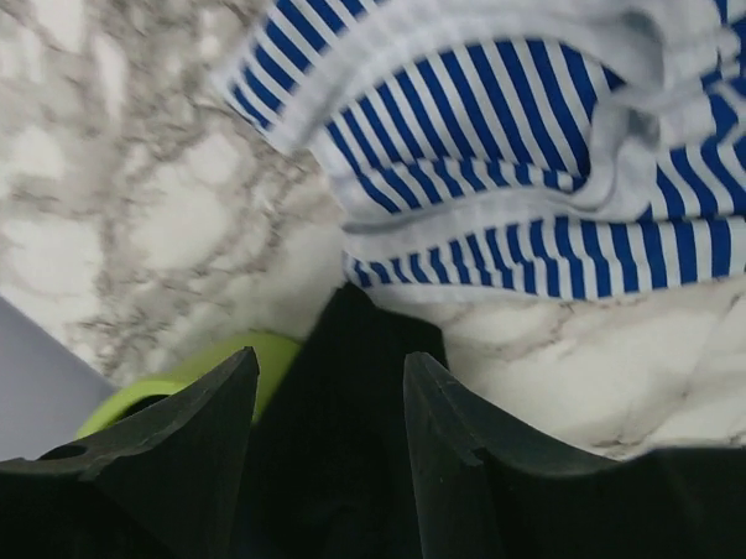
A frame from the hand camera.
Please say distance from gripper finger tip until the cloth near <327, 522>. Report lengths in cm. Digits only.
7.6
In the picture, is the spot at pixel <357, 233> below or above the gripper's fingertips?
Above
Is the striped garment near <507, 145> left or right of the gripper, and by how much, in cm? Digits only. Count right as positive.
6.6
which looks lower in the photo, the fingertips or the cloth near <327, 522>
The cloth near <327, 522>
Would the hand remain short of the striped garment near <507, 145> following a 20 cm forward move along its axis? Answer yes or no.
No
